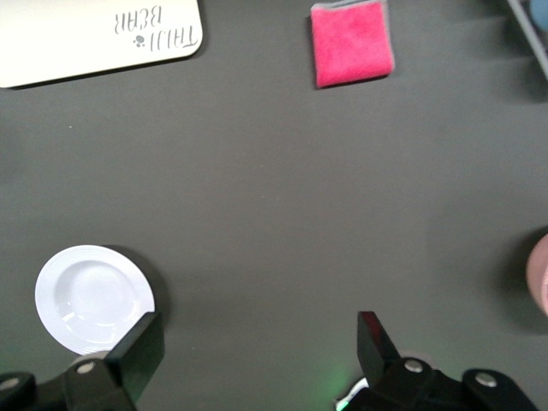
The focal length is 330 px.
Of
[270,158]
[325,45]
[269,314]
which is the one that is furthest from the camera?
[269,314]

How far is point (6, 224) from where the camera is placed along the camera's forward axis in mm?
614

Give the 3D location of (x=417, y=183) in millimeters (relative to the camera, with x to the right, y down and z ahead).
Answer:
(239, -39, 560)

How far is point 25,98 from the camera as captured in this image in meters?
0.569

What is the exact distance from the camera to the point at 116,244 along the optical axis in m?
0.609

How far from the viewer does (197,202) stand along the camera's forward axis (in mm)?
585

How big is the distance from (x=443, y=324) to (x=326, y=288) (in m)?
0.224

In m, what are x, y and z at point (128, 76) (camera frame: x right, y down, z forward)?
(-0.248, -0.218, 0.552)

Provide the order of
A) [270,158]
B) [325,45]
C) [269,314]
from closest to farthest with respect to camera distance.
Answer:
[325,45]
[270,158]
[269,314]

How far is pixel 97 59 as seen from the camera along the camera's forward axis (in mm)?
546

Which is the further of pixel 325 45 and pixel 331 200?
pixel 331 200

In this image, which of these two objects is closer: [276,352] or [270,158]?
[270,158]

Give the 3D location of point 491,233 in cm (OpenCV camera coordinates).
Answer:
(37.2, 4.6, 56.9)

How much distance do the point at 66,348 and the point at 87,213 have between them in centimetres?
28.6

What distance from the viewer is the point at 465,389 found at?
0.096 metres

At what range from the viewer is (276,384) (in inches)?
25.13

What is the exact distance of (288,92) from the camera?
0.544 metres

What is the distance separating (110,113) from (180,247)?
0.855 feet

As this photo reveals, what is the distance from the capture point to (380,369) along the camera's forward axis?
0.376 ft

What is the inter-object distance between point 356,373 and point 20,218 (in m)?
0.694

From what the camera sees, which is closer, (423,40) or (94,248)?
(423,40)

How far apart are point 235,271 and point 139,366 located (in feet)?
1.583
